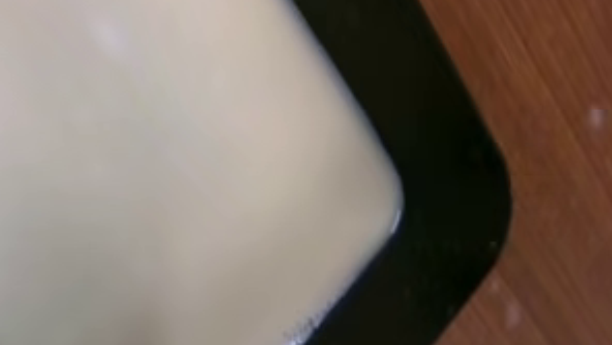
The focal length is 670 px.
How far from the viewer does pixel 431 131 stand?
0.645 ft

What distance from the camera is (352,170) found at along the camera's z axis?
21.0 cm

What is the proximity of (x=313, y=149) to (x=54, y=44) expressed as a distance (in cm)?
7.9

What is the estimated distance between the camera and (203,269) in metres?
0.183

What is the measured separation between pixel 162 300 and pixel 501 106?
0.147 metres

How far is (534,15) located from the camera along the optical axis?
0.262 m

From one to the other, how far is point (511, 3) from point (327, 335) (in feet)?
0.467

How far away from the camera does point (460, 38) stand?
0.241 m

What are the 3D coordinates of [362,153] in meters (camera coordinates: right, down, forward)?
(0.017, -0.005, 0.211)

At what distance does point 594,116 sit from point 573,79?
0.020 m

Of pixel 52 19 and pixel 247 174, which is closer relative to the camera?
pixel 52 19

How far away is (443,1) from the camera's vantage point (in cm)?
23.6

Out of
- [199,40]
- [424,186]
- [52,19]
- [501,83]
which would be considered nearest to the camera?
[52,19]

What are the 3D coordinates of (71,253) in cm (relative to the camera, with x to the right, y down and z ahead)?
(-5.9, 2.0, 16.3)

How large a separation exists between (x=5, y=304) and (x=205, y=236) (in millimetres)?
55

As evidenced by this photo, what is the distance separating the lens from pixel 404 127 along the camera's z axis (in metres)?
0.202

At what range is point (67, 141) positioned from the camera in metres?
0.163

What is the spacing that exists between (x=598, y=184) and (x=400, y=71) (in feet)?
0.468

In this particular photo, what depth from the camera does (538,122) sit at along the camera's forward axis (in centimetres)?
26.6

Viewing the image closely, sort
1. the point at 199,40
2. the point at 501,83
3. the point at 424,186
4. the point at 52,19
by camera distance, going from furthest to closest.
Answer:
the point at 501,83
the point at 424,186
the point at 199,40
the point at 52,19

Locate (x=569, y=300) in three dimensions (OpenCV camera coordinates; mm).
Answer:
(108, 53, 280)

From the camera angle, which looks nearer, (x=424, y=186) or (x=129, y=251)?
(x=129, y=251)
